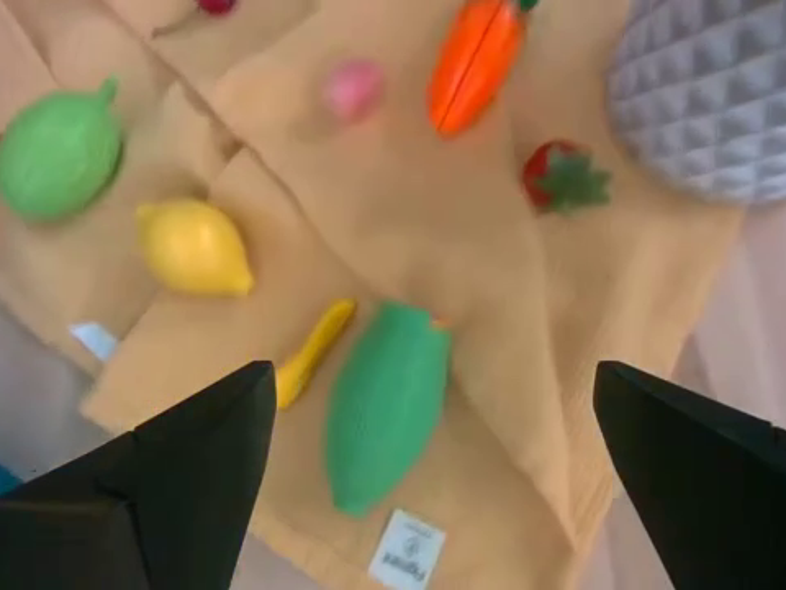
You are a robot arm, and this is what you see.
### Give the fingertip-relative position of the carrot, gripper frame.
Shift 2.7 cm right, 7.6 cm up and 18.4 cm forward.

